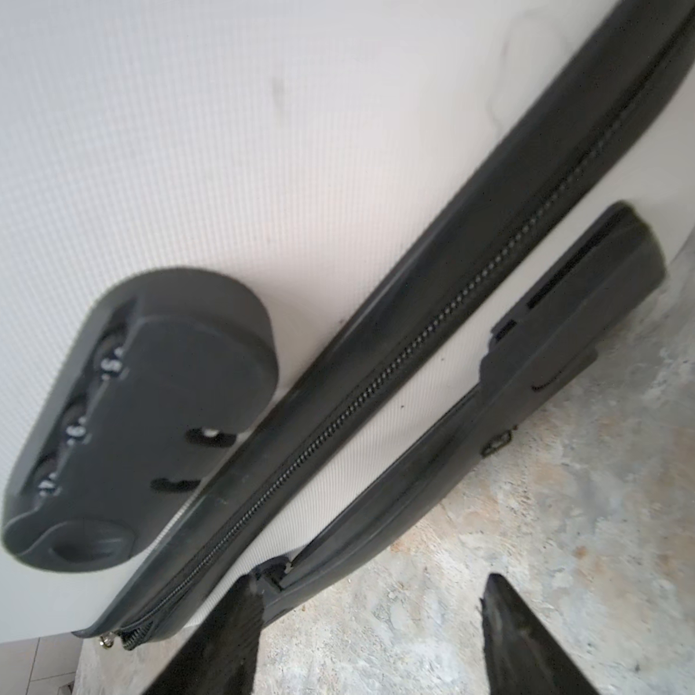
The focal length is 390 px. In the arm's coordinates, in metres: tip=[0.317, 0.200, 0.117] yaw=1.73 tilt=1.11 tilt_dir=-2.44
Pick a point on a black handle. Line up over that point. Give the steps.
Black handle: at (516, 384)
Spot straight below the gripper: (537, 576)
Offset right in the image ≈ 0.034 m (as if seen from straight overhead; perspective puts the point's pixel left of the landing spot)
Offset up in the image ≈ 0.049 m
Image right, in the arm's axes = (cos(yaw), sin(yaw)) = (cos(1.73), sin(1.73)) = (-0.159, 0.987)
Image up, in the arm's axes = (-sin(yaw), cos(yaw)) = (-0.987, -0.159)
Move = offset right * image right + offset up * image up = 0.034 * (-0.159, 0.987) + 0.049 * (-0.987, -0.159) = (-0.054, 0.026) m
New position = tip + move = (0.317, 0.200) + (-0.054, 0.026) = (0.263, 0.226) m
Distance to move = sqrt((-0.054)^2 + 0.026^2) = 0.060 m
Lined up before moving (within 0.02 m)? 0.060 >= 0.02, so no
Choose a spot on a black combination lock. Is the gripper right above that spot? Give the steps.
Black combination lock: at (145, 420)
Spot straight below the gripper: (537, 576)
Offset right in the image ≈ 0.002 m
Offset up in the image ≈ 0.030 m
Image right, in the arm's axes = (cos(yaw), sin(yaw)) = (cos(1.73), sin(1.73)) = (-0.159, 0.987)
Image up, in the arm's axes = (-sin(yaw), cos(yaw)) = (-0.987, -0.159)
Move = offset right * image right + offset up * image up = 0.002 * (-0.159, 0.987) + 0.030 * (-0.987, -0.159) = (-0.030, -0.003) m
New position = tip + move = (0.317, 0.200) + (-0.030, -0.003) = (0.287, 0.197) m
Distance to move = sqrt((-0.030)^2 + (-0.003)^2) = 0.030 m
Lined up (within 0.02 m)? 0.030 >= 0.02, so no
